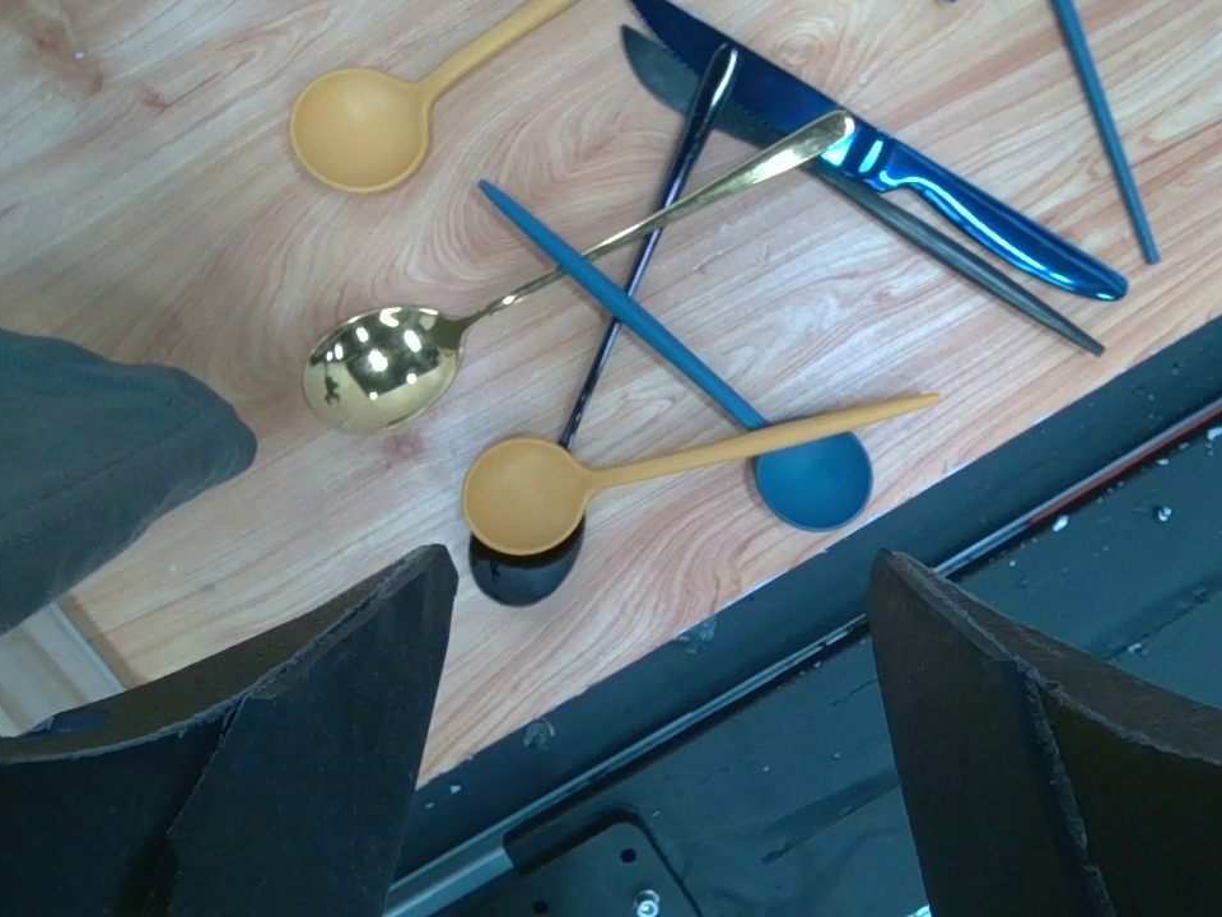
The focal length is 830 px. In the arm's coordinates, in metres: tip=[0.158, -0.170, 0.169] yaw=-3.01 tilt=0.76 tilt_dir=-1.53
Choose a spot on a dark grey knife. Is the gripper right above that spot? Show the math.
Dark grey knife: at (667, 78)
Where the gripper would land: (628, 470)
Gap right in the image ~ 0.013 m
Gap up in the image ~ 0.138 m
Image right, in the arm's axes = (cos(yaw), sin(yaw)) = (cos(-3.01), sin(-3.01)) = (-0.991, -0.131)
Image up, in the arm's axes = (-sin(yaw), cos(yaw)) = (0.131, -0.991)
Move = gap right * image right + gap up * image up = 0.013 * (-0.991, -0.131) + 0.138 * (0.131, -0.991) = (0.005, -0.138) m
Target = tip + move = (0.158, -0.170) + (0.005, -0.138) = (0.163, -0.308) m
Length of the move = sqrt(0.005**2 + (-0.138)**2) = 0.138 m
Lined up (within 0.02 m)? 0.138 >= 0.02, so no
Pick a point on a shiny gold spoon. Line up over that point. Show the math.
Shiny gold spoon: at (383, 364)
Where the gripper would land: (628, 470)
Gap right in the image ~ -0.082 m
Gap up in the image ~ 0.037 m
Image right, in the arm's axes = (cos(yaw), sin(yaw)) = (cos(-3.01), sin(-3.01)) = (-0.991, -0.131)
Image up, in the arm's axes = (-sin(yaw), cos(yaw)) = (0.131, -0.991)
Move = gap right * image right + gap up * image up = -0.082 * (-0.991, -0.131) + 0.037 * (0.131, -0.991) = (0.086, -0.026) m
Target = tip + move = (0.158, -0.170) + (0.086, -0.026) = (0.244, -0.196) m
Length of the move = sqrt(0.086**2 + (-0.026)**2) = 0.090 m
Already lined up (within 0.02 m)? 0.090 >= 0.02, so no
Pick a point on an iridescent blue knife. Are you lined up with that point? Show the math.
Iridescent blue knife: at (774, 97)
Where the gripper would land: (628, 470)
Gap right in the image ~ 0.051 m
Gap up in the image ~ 0.132 m
Image right, in the arm's axes = (cos(yaw), sin(yaw)) = (cos(-3.01), sin(-3.01)) = (-0.991, -0.131)
Image up, in the arm's axes = (-sin(yaw), cos(yaw)) = (0.131, -0.991)
Move = gap right * image right + gap up * image up = 0.051 * (-0.991, -0.131) + 0.132 * (0.131, -0.991) = (-0.033, -0.137) m
Target = tip + move = (0.158, -0.170) + (-0.033, -0.137) = (0.125, -0.307) m
Length of the move = sqrt((-0.033)**2 + (-0.137)**2) = 0.141 m
Lined up (within 0.02 m)? 0.141 >= 0.02, so no
